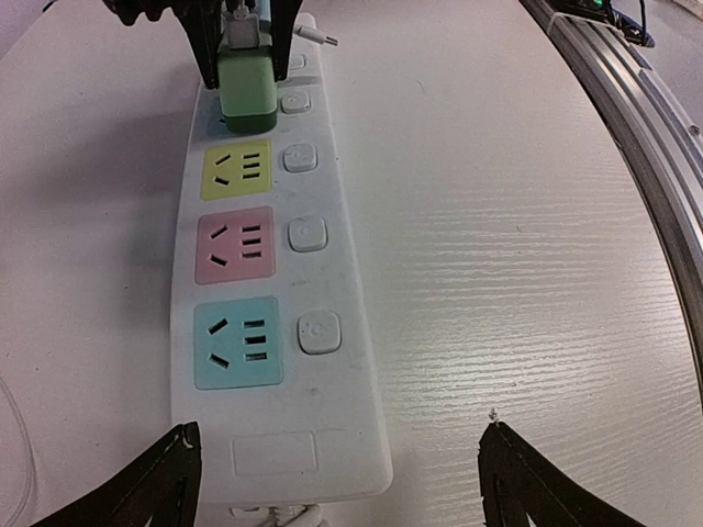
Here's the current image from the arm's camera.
[request] How far does the camera sit from the strip at 331,407?
[reply] roughly 12.1 centimetres
[request] How far back from the lens is the metal rail at 637,122?
[reply] roughly 21.8 centimetres
[request] More than 30 centimetres between the camera and the plug at 247,89? Return a boolean.
[reply] false
[request] I need to know which is nearer the camera, the surface at 595,462 or the surface at 349,175.
[reply] the surface at 595,462
[request] Figure out whether the surface at 216,408 or the surface at 312,275 is nearer the camera.
[reply] the surface at 216,408
[request] Check whether the surface at 422,93 lies at a greater depth than the surface at 363,444. Return a boolean.
[reply] true
